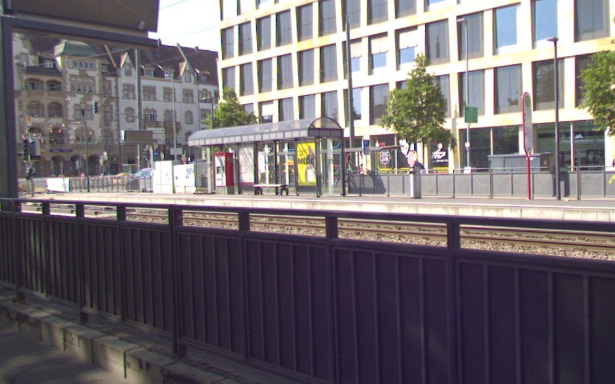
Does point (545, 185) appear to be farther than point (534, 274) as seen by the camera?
Yes

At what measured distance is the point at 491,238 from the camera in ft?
42.2

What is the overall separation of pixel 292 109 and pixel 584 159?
26.1 meters

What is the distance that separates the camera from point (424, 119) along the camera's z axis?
116 feet

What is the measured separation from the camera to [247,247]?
8.87 m

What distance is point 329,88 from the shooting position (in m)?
49.4

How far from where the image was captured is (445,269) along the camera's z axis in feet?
20.7

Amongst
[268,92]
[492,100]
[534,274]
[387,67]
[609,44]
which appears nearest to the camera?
[534,274]

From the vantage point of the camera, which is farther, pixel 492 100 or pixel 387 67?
pixel 387 67

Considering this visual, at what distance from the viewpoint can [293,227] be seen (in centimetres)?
1574

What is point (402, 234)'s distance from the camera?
1441cm

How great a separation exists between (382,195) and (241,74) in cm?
3943

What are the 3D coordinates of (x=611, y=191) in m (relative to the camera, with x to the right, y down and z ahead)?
(8.32, 0.00, 16.17)

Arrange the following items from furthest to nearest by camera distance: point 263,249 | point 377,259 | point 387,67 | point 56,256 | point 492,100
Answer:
point 387,67
point 492,100
point 263,249
point 377,259
point 56,256

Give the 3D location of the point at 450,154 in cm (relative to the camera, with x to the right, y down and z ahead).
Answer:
(981, -252, 4109)

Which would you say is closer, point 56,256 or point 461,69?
point 56,256

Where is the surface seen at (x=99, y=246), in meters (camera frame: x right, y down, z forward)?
(-1.50, 0.39, 4.64)

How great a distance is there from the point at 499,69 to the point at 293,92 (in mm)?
19805

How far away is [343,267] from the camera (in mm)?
6824

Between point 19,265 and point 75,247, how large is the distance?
4.29 feet

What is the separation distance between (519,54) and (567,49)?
319cm

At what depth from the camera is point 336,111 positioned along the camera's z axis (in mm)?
48852

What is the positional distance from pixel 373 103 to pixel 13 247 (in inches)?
1645
